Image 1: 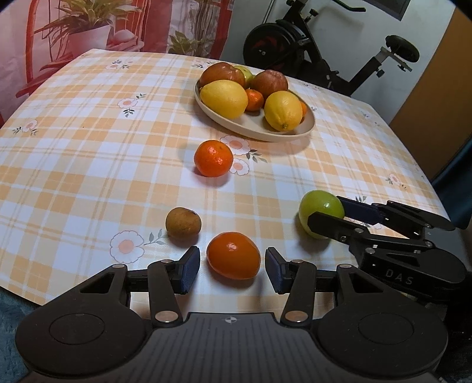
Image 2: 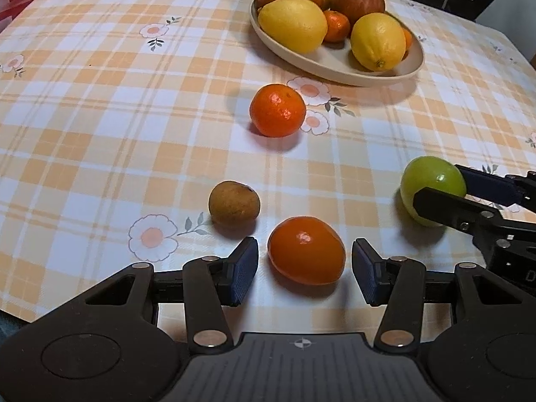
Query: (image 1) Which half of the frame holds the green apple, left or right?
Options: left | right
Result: right
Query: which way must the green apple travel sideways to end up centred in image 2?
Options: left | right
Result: left
